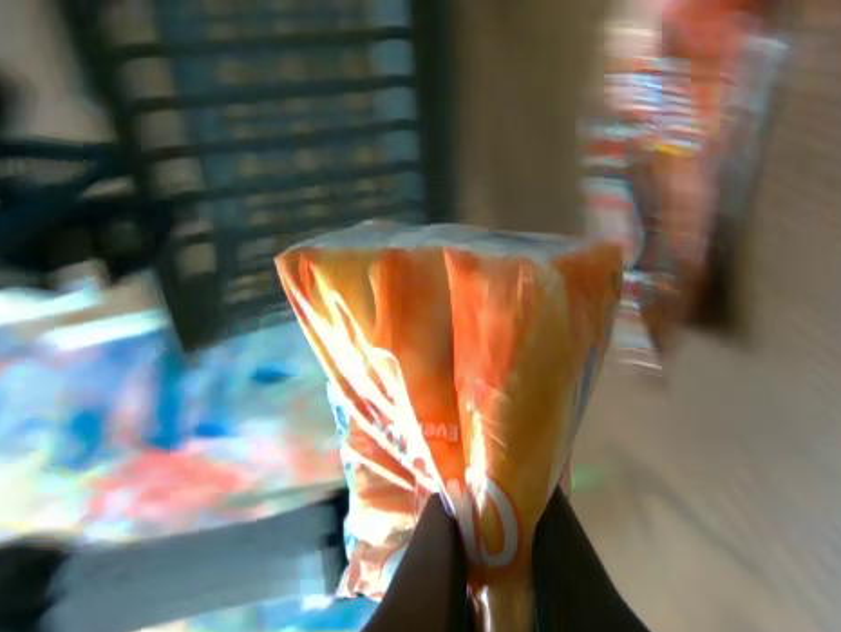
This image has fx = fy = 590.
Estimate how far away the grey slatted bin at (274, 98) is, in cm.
46.3
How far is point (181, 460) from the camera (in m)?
1.017
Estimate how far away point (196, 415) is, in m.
1.017
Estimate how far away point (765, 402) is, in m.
0.195
